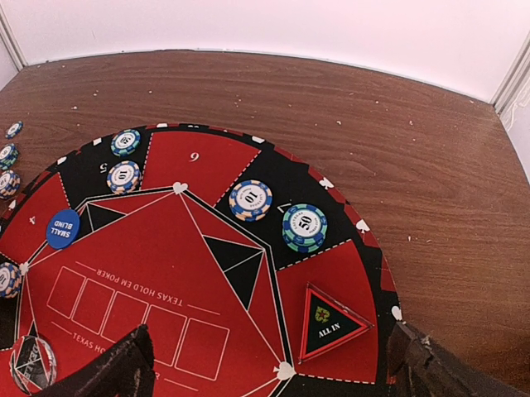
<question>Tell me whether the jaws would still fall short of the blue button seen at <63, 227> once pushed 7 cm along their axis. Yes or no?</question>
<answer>yes</answer>
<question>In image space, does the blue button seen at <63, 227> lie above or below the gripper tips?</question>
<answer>above</answer>
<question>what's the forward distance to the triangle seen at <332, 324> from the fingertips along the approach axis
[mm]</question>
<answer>87</answer>
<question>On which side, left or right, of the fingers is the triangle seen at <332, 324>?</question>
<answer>right</answer>
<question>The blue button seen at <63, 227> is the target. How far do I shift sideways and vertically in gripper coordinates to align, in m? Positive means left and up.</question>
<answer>0.227, -0.044</answer>
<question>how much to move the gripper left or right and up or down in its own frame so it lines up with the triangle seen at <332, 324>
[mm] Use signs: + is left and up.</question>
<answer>-50, -92</answer>
